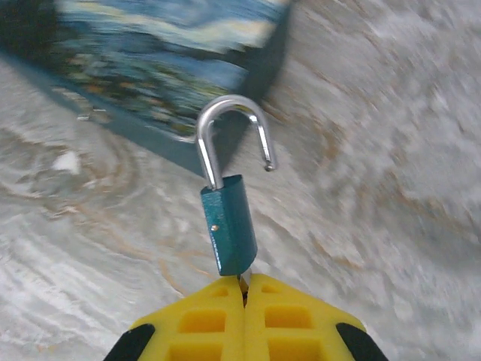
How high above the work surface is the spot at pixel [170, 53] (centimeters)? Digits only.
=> 7.8
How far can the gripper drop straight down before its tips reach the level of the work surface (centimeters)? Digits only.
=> 10.2
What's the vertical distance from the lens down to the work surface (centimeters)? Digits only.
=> 20.2
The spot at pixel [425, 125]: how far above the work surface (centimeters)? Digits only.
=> 0.0
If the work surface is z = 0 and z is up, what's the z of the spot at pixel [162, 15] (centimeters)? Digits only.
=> 7.9
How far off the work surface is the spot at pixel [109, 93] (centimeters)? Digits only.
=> 7.7
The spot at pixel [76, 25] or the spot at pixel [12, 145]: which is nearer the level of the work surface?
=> spot at pixel [12, 145]
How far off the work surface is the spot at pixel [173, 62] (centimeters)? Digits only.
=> 7.8
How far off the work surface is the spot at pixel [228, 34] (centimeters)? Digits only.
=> 7.9
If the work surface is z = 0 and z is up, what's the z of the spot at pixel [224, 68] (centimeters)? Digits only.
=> 7.8
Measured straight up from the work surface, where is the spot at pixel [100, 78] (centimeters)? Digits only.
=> 7.7
